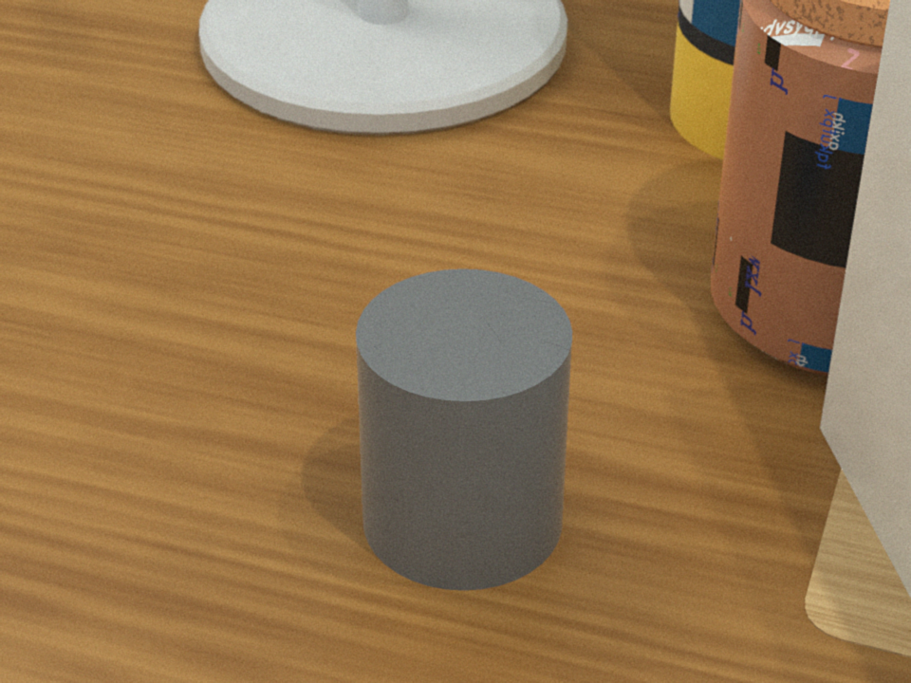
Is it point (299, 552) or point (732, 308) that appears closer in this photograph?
point (299, 552)

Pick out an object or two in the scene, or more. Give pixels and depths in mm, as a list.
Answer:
- cylinder (463, 426): 476 mm

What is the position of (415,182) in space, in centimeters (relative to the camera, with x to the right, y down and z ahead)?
(-1.5, -5.9, 67.7)

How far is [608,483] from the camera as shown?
0.548m

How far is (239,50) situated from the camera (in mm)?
726

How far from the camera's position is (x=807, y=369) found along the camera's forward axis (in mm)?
585

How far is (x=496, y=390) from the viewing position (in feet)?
1.555

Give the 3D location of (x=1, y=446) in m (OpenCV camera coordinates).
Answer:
(-0.138, 0.032, 0.560)

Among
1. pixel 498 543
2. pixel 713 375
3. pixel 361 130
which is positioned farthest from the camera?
pixel 361 130

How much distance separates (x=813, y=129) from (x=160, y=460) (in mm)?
217

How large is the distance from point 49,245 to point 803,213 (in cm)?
26.4

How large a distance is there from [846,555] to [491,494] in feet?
0.356

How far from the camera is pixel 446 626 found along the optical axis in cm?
50.2

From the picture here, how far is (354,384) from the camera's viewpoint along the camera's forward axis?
23.00 inches

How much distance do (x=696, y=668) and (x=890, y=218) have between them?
0.431ft

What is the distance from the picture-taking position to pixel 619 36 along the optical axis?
2.512 ft

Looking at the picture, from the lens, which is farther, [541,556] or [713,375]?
[713,375]

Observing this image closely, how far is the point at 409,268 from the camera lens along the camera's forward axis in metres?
0.634
